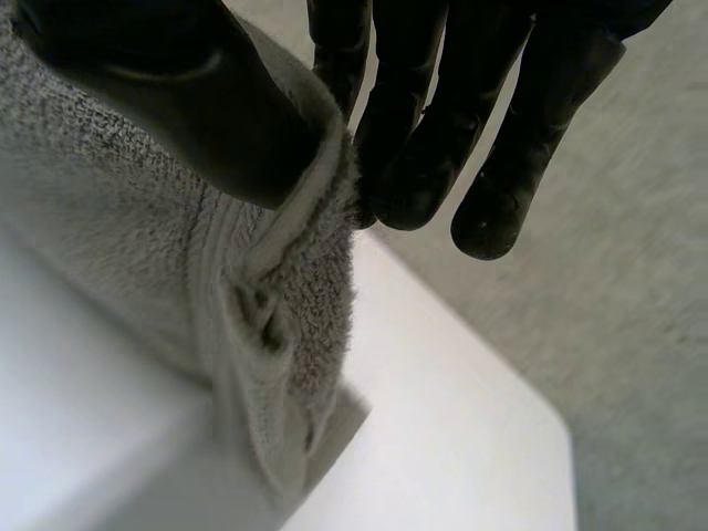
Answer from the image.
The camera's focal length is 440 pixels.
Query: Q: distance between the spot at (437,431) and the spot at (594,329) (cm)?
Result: 29.9 cm.
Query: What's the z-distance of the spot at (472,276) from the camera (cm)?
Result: 70.7 cm.
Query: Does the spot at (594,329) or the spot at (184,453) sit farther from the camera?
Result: The spot at (594,329).
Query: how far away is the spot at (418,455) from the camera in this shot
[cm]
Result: 51.2 cm.
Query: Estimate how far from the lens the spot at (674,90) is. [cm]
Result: 54.8 cm.
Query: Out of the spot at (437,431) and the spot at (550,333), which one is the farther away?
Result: The spot at (550,333).
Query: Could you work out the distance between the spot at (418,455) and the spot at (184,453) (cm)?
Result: 26.8 cm.
